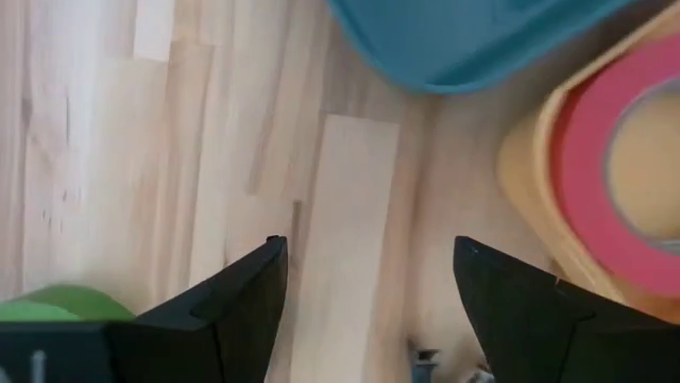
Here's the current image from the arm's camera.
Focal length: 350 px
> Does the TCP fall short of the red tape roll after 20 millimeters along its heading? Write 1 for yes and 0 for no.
1
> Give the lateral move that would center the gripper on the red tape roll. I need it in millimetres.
Probably 124 millimeters right.
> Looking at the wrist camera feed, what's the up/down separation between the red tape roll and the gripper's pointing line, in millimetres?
Jog 25 millimeters down.
